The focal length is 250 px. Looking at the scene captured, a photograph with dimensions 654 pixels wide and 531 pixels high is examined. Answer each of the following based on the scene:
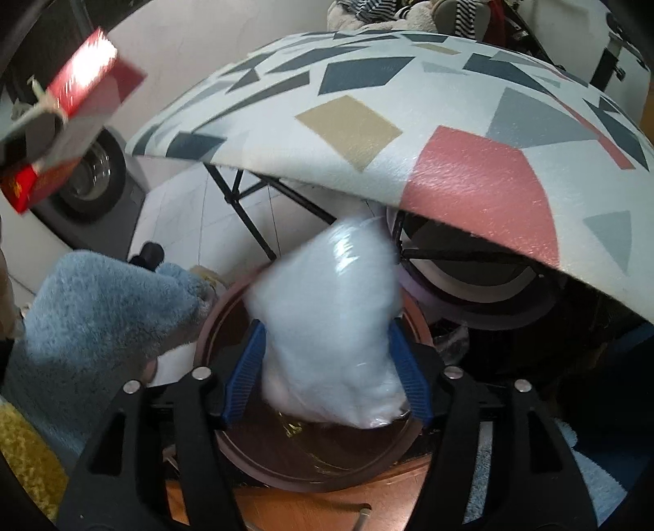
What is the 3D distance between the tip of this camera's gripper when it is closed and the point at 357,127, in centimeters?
12.5

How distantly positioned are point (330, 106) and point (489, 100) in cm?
13.3

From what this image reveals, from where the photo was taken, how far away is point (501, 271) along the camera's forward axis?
0.356 metres

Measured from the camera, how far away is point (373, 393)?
0.330 feet

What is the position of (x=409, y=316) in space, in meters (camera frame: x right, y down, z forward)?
(0.080, 0.053, 0.232)

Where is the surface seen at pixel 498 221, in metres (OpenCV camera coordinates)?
(0.079, -0.019, 0.095)

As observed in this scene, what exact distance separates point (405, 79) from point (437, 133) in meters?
0.107

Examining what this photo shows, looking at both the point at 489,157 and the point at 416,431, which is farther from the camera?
the point at 416,431

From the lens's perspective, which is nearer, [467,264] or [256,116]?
[256,116]

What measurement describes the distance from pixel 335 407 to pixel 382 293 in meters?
0.058

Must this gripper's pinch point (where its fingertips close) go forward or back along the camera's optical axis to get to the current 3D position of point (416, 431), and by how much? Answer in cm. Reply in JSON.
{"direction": "forward", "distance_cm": 4.4}

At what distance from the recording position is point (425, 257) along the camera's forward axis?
0.338 meters

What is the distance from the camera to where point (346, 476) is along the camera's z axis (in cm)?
17.2

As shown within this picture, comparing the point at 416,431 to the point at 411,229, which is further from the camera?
the point at 411,229

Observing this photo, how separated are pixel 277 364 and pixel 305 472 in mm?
208

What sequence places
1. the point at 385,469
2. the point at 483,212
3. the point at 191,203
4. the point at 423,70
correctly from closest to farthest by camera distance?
the point at 483,212
the point at 385,469
the point at 423,70
the point at 191,203

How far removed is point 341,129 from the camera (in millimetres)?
146

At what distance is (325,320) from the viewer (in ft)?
0.351

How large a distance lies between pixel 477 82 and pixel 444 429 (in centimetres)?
27.1

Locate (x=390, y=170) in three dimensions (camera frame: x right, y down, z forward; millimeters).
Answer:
(33, -47, 122)

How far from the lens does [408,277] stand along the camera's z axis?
1.387ft

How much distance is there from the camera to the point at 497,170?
10.3 cm

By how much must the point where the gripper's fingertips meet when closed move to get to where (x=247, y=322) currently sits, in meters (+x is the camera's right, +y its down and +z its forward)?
(-0.108, 0.045, 0.187)

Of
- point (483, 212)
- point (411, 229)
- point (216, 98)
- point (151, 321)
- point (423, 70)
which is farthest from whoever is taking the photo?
point (411, 229)

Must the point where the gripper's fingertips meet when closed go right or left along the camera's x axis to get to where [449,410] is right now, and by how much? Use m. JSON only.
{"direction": "right", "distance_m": 0.036}

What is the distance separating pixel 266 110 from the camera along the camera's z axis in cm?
19.4

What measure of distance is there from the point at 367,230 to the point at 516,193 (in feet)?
0.261
